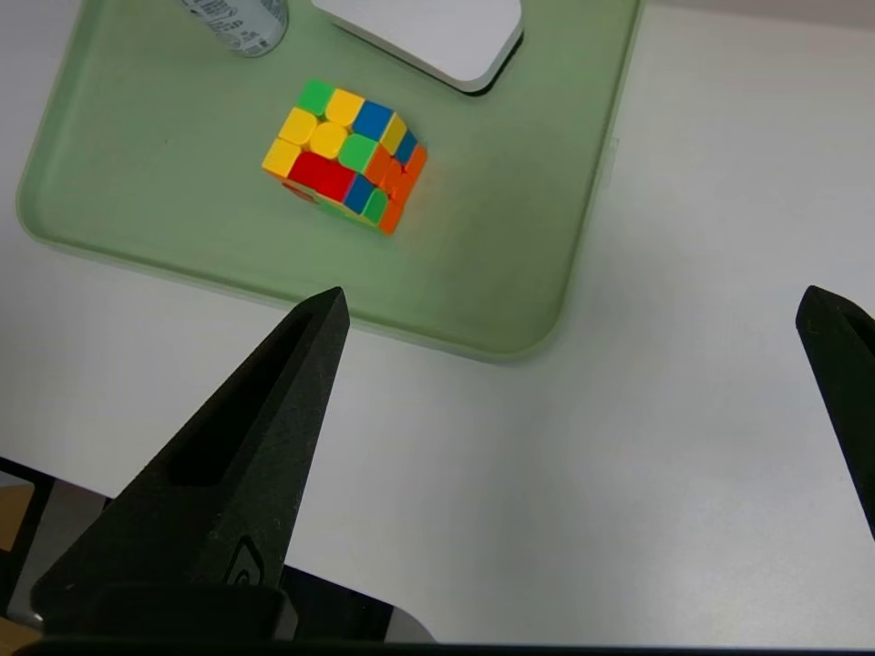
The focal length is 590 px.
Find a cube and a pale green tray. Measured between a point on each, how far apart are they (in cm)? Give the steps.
Cube: at (346, 153), depth ≈ 29.9 cm
Pale green tray: at (148, 192), depth ≈ 38.7 cm
Offset across the image ≈ 15.7 cm
Depth offset = 38.7 − 29.9 = 8.8 cm
Distance = √(offset across the image² + depth offset²) = √(15.7² + 8.8²) = 18.0 cm
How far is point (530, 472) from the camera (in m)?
0.316
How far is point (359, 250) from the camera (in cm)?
35.1
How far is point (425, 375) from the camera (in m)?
0.335
